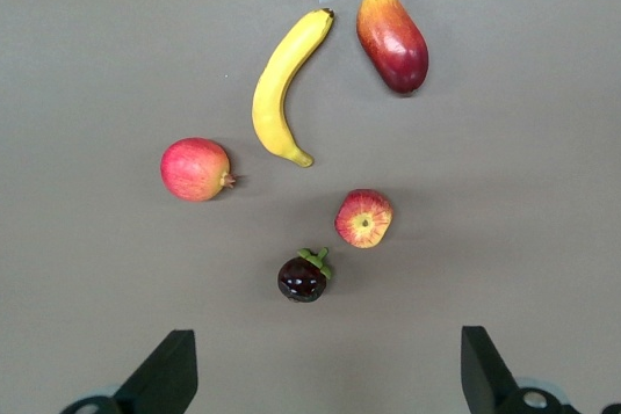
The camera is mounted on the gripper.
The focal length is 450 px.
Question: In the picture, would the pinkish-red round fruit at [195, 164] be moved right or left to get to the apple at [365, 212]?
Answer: Right.

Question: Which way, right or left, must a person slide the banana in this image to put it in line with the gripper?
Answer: Right.

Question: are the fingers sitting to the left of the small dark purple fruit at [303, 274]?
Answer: No.

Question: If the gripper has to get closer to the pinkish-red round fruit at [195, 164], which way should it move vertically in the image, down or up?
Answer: Up.

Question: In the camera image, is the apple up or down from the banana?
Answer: Down.

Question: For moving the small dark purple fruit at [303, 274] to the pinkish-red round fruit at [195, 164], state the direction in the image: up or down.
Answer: Up.

